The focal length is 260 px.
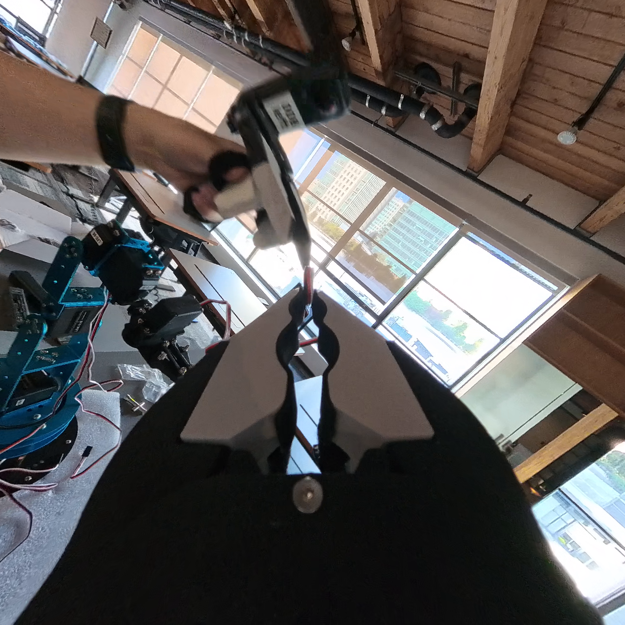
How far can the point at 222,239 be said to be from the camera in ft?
16.317

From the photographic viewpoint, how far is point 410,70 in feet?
9.255

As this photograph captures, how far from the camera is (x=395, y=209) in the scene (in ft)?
11.993

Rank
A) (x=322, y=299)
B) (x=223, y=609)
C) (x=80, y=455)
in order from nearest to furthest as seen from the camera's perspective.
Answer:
(x=223, y=609) → (x=322, y=299) → (x=80, y=455)

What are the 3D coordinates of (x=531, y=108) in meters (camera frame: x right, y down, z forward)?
(1.889, -1.759, 2.262)

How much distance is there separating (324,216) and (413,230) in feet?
4.489

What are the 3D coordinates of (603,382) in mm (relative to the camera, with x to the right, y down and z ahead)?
(2609, 632, 2350)

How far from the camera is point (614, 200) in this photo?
2066 millimetres

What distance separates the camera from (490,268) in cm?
308.9

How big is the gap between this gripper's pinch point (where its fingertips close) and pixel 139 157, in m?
0.234

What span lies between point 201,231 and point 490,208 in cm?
319.9

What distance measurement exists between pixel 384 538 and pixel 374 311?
371.6cm

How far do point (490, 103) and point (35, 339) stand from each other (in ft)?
9.853

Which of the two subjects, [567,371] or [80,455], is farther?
[567,371]

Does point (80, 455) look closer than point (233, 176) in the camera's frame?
No

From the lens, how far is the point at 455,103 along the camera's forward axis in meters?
2.717

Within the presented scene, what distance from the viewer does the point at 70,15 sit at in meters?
4.695

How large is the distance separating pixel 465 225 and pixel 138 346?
143.74 inches

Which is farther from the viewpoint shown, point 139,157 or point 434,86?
point 434,86

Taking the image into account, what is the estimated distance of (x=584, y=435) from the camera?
221.0 centimetres

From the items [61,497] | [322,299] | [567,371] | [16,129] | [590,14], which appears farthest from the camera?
[567,371]

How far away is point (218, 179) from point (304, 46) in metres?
5.150

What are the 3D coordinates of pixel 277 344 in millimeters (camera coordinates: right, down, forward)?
(-13, 11, 94)

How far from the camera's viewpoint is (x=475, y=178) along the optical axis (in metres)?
2.636

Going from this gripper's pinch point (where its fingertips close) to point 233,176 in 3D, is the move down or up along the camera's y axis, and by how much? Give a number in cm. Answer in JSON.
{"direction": "up", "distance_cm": 10.4}

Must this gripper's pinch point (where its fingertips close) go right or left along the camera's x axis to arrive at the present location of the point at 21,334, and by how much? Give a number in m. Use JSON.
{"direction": "left", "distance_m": 0.283}

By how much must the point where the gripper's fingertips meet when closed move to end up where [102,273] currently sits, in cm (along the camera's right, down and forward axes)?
(-20.0, -2.4, 9.8)
